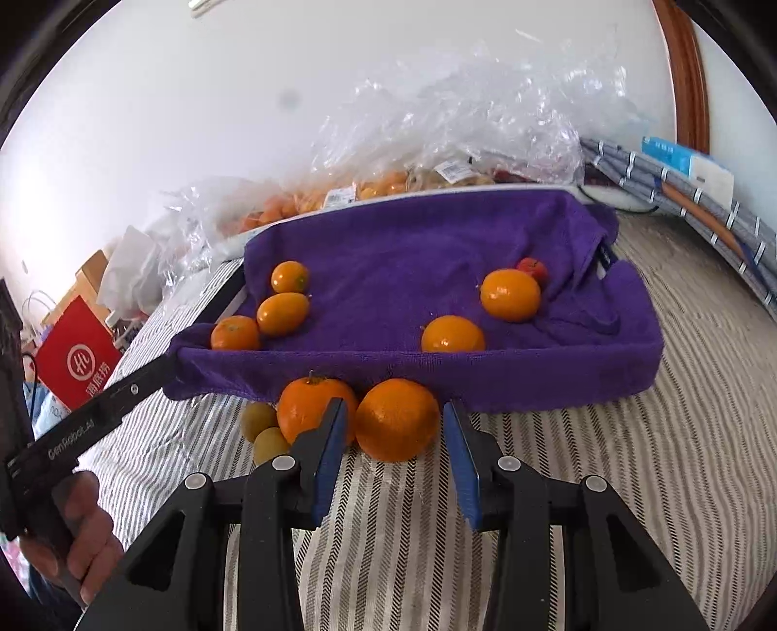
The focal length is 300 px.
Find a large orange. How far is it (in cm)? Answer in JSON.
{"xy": [397, 418], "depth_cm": 11.8}
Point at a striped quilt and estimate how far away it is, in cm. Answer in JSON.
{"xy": [606, 466], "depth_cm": 10.4}
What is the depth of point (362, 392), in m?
0.15
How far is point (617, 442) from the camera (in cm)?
11.0
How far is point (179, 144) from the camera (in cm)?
38.8
